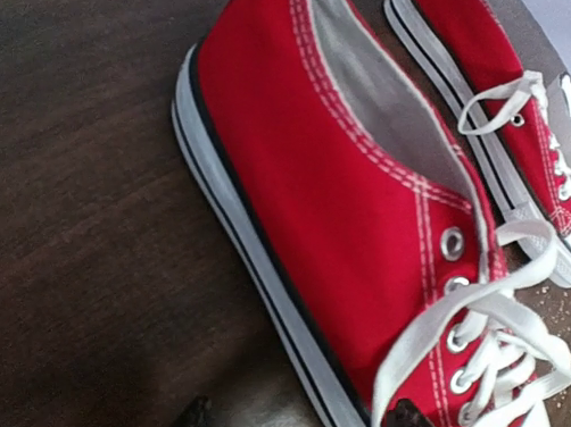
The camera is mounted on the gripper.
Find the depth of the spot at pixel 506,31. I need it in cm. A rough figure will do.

37 centimetres

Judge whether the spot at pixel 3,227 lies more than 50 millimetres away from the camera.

Yes

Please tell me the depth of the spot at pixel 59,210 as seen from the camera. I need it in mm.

113 millimetres

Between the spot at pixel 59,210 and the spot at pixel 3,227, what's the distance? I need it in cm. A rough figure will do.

2 centimetres

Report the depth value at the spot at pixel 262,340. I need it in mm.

132 millimetres

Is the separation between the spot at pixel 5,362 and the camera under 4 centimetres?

No

